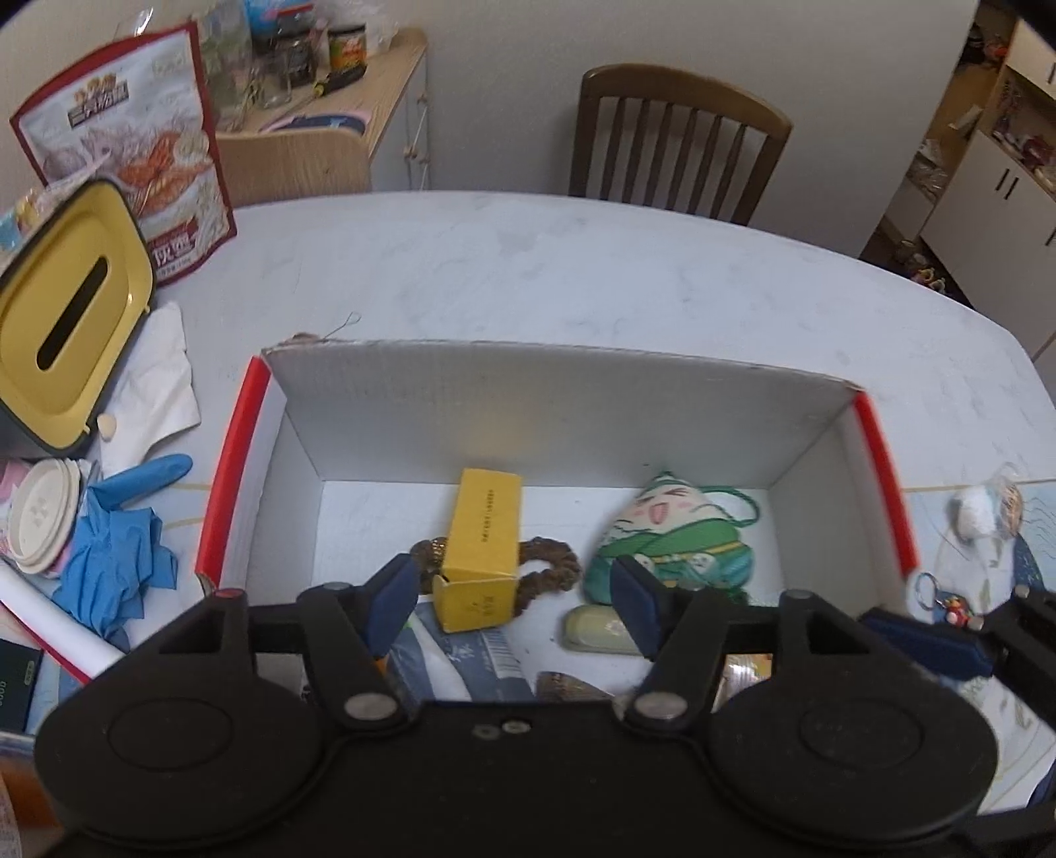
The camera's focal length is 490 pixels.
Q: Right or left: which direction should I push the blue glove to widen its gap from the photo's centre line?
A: left
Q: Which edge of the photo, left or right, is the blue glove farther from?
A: right
